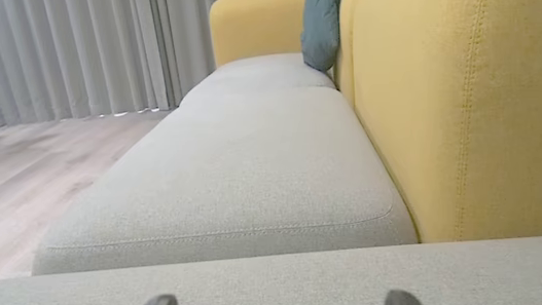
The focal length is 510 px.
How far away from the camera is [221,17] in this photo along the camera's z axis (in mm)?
3000

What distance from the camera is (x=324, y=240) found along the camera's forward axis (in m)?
0.675

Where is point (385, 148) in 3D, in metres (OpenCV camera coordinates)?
(0.218, -0.006, 0.994)

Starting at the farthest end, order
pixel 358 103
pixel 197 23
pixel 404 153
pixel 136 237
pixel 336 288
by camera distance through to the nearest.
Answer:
1. pixel 197 23
2. pixel 358 103
3. pixel 404 153
4. pixel 136 237
5. pixel 336 288

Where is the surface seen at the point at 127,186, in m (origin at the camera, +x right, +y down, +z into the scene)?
(-0.237, 0.056, 0.843)

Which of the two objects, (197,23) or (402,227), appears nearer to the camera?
(402,227)

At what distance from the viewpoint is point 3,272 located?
1.445 m

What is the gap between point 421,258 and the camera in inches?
18.28

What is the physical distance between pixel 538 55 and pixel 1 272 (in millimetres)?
1462

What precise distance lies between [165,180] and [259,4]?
88.79 inches

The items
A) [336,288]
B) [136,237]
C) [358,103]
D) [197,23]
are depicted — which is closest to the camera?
[336,288]

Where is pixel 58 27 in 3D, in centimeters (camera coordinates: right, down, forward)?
(-151.9, -87.4, 389.6)

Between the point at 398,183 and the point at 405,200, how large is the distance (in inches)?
2.17

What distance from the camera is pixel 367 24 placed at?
1.315 meters

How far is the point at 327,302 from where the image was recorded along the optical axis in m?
0.391

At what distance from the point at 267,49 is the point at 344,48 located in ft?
3.844

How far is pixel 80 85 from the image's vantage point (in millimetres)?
3998

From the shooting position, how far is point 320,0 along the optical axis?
1918 mm

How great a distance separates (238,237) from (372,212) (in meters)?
0.191

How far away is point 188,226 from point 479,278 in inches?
16.24

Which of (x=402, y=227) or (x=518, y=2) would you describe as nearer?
(x=518, y=2)

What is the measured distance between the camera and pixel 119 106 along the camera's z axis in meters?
4.028

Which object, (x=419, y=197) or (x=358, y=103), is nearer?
(x=419, y=197)
